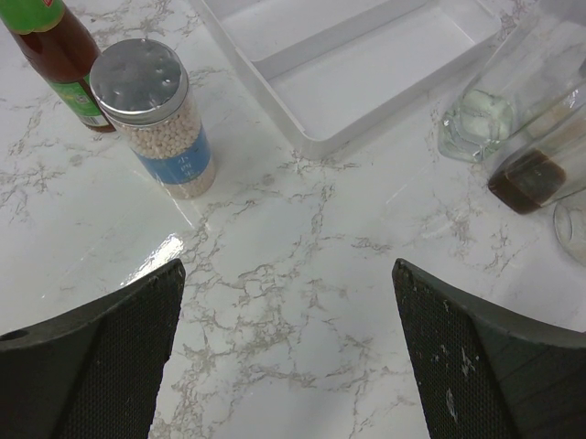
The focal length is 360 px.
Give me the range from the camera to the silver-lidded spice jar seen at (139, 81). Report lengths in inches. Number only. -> 9
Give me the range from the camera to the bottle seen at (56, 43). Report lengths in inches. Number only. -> 10
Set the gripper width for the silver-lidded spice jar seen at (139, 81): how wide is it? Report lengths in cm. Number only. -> 5
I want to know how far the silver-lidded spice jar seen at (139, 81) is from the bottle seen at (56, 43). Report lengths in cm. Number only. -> 10
